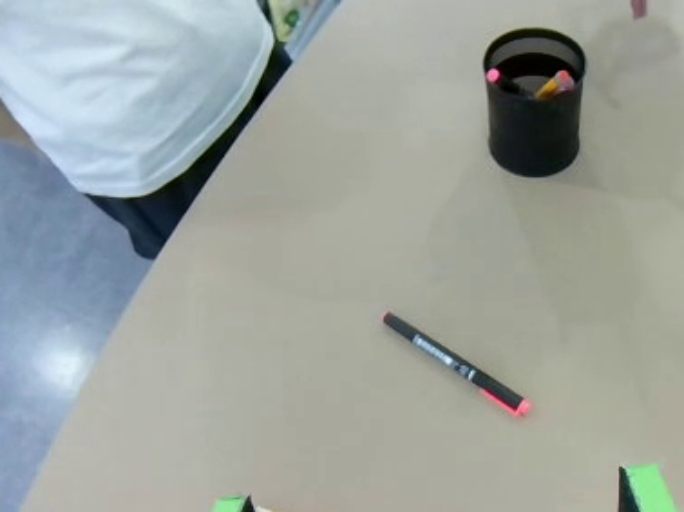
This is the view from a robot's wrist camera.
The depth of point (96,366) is 56.8 centimetres.
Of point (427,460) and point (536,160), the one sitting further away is point (536,160).
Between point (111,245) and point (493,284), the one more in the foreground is point (493,284).
